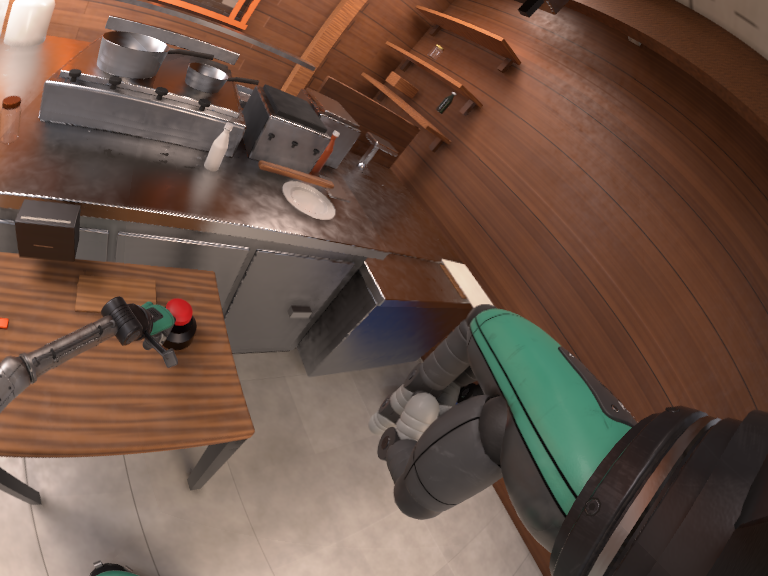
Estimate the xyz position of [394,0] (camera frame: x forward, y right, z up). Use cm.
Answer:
(243.1, 10.5, 286.6)

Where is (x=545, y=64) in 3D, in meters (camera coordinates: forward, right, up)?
(1.999, 1.284, 1.777)

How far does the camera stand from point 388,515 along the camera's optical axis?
1543 mm

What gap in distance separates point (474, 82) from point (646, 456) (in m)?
3.133

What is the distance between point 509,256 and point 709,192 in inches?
59.20

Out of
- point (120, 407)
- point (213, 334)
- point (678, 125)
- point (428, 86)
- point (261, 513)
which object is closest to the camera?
point (120, 407)

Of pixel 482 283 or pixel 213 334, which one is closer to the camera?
pixel 213 334

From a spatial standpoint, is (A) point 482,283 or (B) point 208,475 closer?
(B) point 208,475

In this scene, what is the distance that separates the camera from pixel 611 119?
168.9 centimetres

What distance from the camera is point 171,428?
0.545 m

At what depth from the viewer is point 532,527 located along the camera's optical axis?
0.201ft

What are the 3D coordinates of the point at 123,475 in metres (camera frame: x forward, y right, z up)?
(0.904, -1.065, -0.767)

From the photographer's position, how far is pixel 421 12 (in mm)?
2571

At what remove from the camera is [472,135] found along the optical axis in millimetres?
2481

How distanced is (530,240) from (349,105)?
1600mm

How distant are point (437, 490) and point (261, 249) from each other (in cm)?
111.5

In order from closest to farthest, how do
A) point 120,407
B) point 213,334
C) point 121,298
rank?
point 121,298 < point 120,407 < point 213,334

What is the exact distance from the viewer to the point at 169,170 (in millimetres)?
861

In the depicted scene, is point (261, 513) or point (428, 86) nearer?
point (261, 513)

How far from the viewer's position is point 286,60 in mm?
2578

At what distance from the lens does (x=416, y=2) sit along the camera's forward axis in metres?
2.516

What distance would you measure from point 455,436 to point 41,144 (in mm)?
1230

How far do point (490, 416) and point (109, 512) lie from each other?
1.539 m
